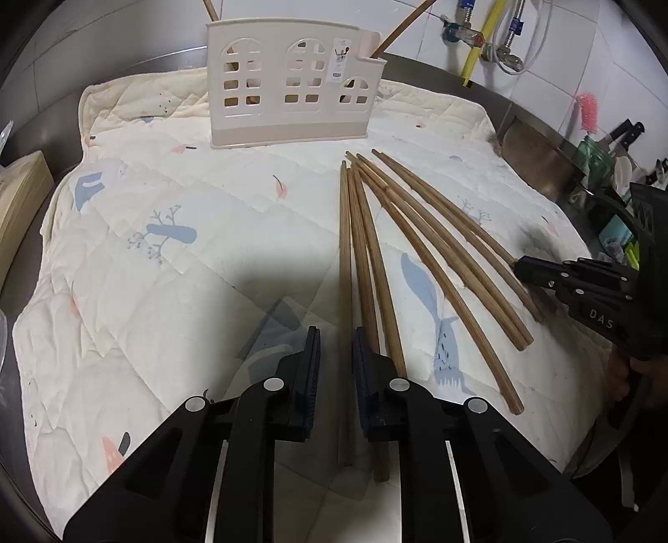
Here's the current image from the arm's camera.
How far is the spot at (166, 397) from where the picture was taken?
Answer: 3.7 inches
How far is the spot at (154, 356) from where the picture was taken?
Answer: 4.1 inches
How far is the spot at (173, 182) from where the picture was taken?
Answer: 7.5 inches
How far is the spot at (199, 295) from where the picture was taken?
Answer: 5.3 inches
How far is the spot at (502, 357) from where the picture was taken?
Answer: 5.4 inches
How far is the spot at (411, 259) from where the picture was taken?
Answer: 6.9 inches
